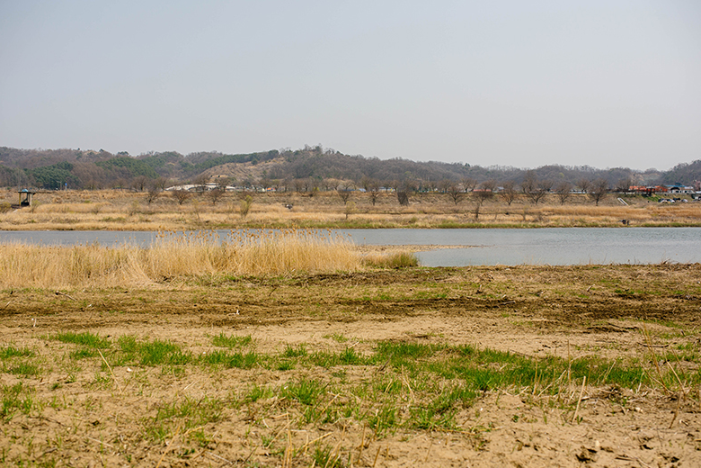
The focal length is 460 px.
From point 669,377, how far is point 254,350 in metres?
5.11

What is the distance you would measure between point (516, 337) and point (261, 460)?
17.1 ft

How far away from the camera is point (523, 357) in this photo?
20.3ft

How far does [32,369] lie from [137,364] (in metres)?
1.11

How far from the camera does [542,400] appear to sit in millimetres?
4742

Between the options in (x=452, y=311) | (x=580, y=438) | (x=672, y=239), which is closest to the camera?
(x=580, y=438)

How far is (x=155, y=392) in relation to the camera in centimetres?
483

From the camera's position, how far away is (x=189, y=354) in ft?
20.4

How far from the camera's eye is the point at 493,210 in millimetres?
79078

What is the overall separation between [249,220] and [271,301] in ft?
148

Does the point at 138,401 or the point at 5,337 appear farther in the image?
the point at 5,337

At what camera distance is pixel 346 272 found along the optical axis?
53.3 feet

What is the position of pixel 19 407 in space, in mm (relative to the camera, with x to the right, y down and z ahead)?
(-3087, 1613, 4312)

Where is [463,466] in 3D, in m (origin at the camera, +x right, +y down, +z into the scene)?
(0.87, 1.79, 3.59)

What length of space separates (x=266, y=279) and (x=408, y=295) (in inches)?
196

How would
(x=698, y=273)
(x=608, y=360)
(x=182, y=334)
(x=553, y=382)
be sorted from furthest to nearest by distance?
(x=698, y=273)
(x=182, y=334)
(x=608, y=360)
(x=553, y=382)

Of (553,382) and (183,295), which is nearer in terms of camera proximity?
(553,382)

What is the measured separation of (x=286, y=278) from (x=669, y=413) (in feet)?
38.0

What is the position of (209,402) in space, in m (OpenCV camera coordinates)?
(-1.39, 1.66, 4.56)

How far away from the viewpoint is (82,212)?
6440 cm

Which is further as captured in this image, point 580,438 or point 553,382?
point 553,382

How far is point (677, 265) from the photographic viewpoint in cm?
1690

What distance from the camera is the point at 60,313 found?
9243 mm
